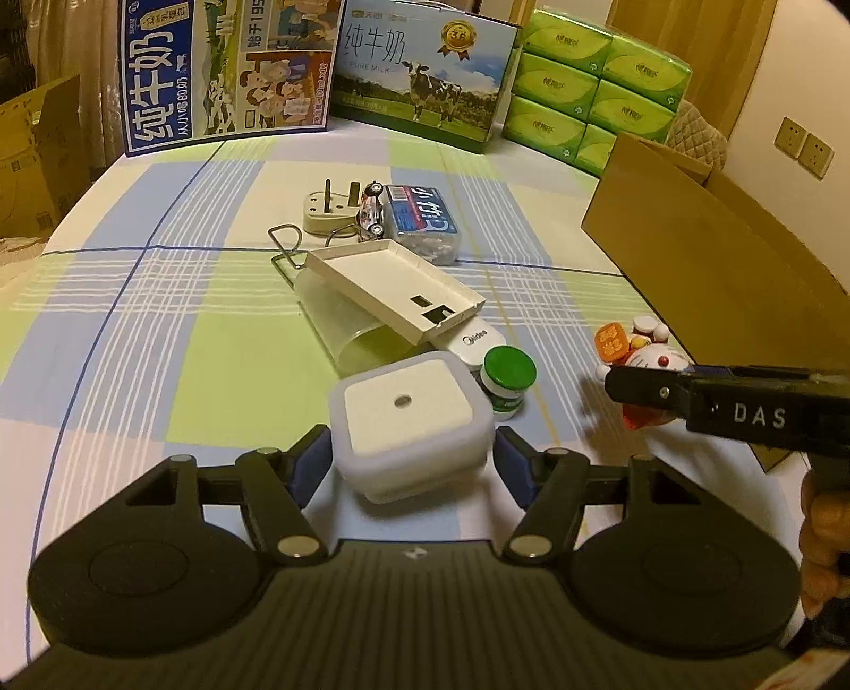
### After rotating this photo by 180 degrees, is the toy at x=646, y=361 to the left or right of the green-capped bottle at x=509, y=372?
left

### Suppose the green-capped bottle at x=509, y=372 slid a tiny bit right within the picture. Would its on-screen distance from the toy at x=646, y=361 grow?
no

